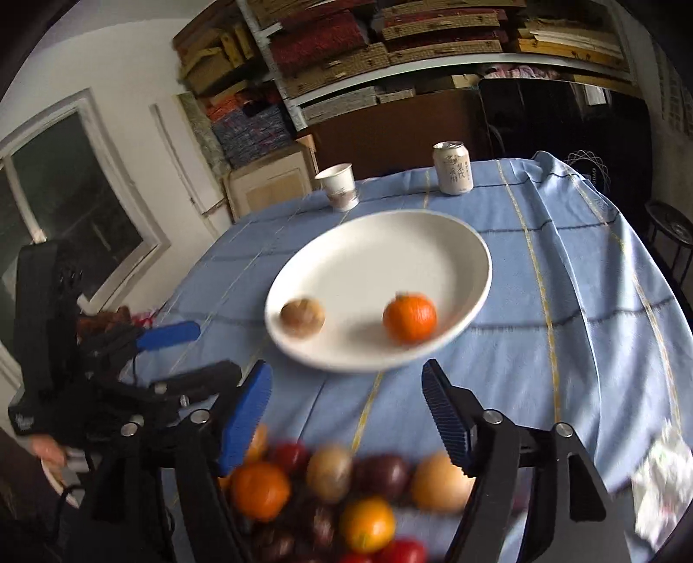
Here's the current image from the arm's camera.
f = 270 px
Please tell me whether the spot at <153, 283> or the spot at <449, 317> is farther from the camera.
The spot at <153, 283> is farther.

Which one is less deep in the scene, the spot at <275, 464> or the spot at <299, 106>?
The spot at <275, 464>, I think.

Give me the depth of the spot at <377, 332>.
Estimated at 26.3 cm.

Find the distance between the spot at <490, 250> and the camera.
Around 29.7 cm.

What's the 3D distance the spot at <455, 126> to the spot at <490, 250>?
102.1 cm

